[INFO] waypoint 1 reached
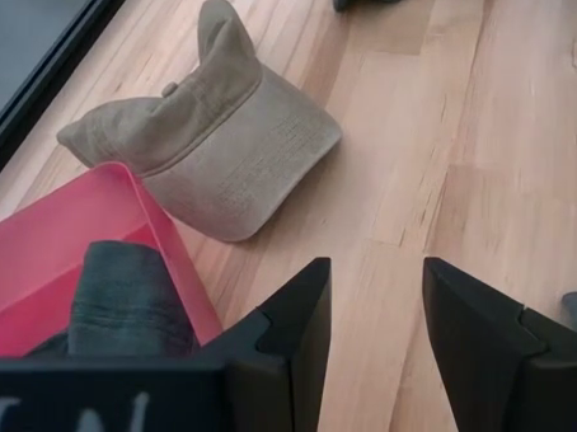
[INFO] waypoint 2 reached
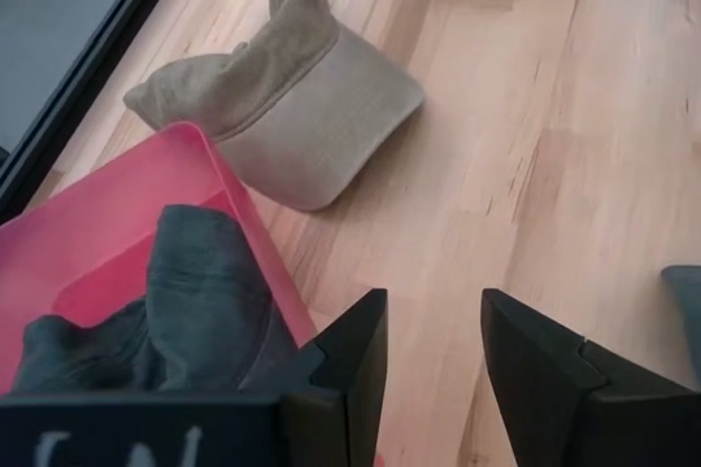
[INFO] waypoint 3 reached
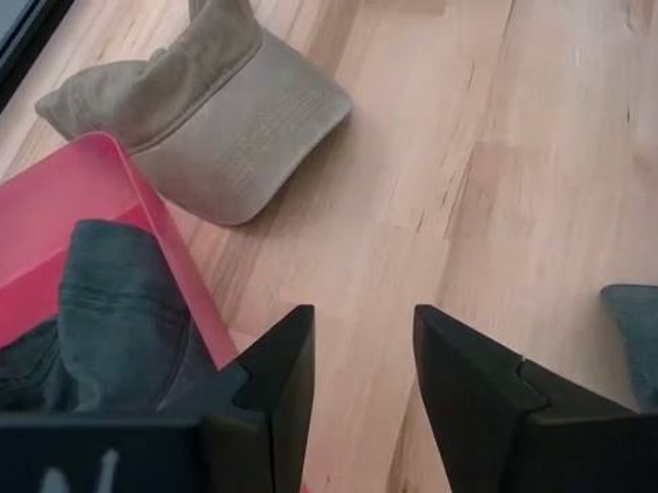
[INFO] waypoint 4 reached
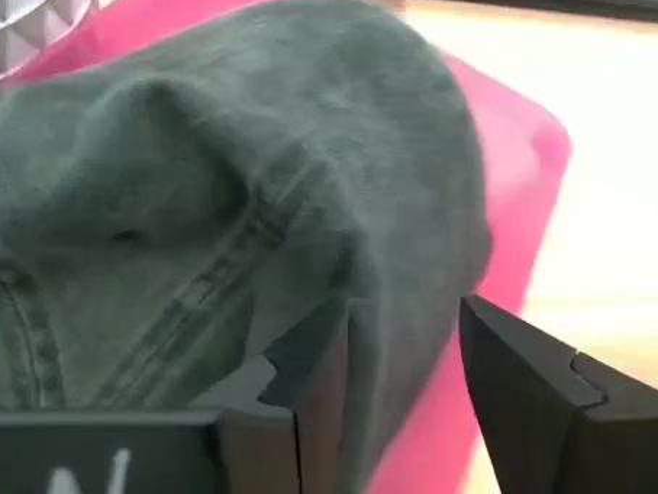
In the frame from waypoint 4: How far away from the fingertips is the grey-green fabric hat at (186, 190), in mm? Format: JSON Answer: {"value_mm": 78}
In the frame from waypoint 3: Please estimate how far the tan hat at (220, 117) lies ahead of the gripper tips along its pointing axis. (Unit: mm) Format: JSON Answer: {"value_mm": 194}
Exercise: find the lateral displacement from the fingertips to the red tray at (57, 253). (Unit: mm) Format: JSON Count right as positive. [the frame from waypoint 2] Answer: {"right_mm": -250}
